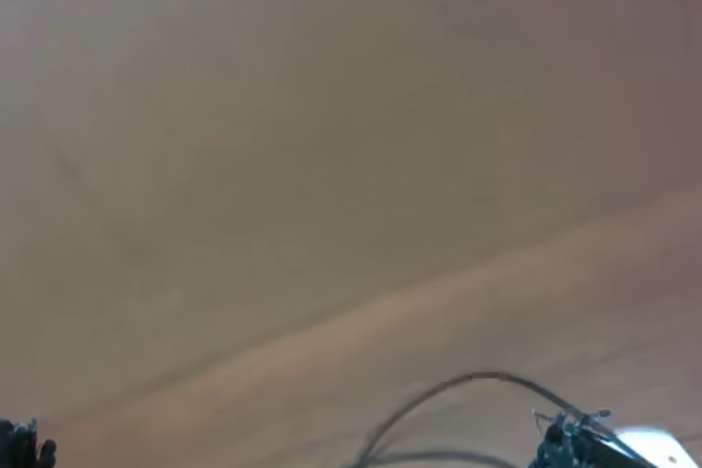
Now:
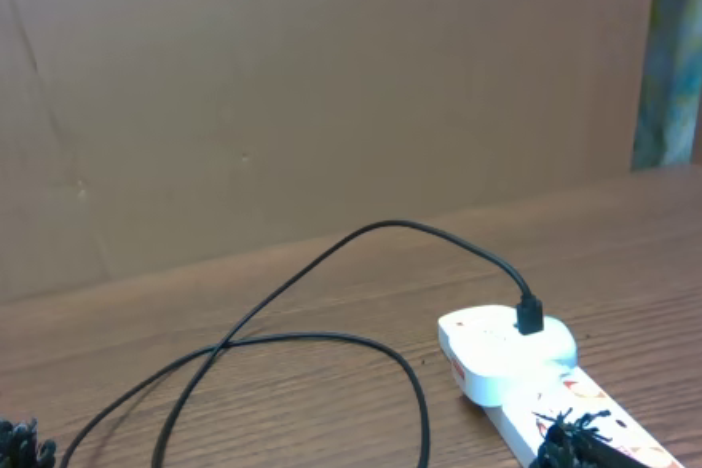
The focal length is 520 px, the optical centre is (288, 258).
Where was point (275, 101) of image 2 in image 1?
[348, 178]
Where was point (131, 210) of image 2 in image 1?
[225, 304]
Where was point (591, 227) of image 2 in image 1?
out of view
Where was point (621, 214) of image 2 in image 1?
out of view
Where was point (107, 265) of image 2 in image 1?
[215, 351]
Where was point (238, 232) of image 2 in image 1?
[333, 299]
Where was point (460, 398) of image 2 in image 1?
out of view
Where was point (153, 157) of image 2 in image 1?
[235, 256]
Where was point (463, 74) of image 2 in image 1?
[558, 97]
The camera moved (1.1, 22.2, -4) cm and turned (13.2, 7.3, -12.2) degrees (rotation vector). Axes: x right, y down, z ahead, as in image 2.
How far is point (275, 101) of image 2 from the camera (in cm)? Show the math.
Same point in image 1: (348, 178)
Lens distortion: small
Without the rotation = (348, 178) rotated by (-13.2, -7.3, 12.2) degrees = (284, 305)
Disparity in y = 305 - 101 = 204 px
Pixels from centre = 305 - 258 = 47 px
Depth = (focal length × move down - pixels from centre × move ahead) / disparity = (520 × 22.2 - 47 × (-4)) / 204 = (11544 - (-188)) / 204 = 11732 / 204 = 57.5 cm
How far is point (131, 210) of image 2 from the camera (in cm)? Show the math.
Same point in image 1: (225, 304)
Lens distortion: small
Without the rotation = (225, 304) rotated by (-13.2, -7.3, 12.2) degrees = (130, 408)
Disparity in y = 408 - 210 = 198 px
Pixels from centre = 408 - 258 = 150 px
Depth = (focal length × move down - pixels from centre × move ahead) / disparity = (520 × 22.2 - 150 × (-4)) / 198 = (11544 - (-600)) / 198 = 12144 / 198 = 61.3 cm
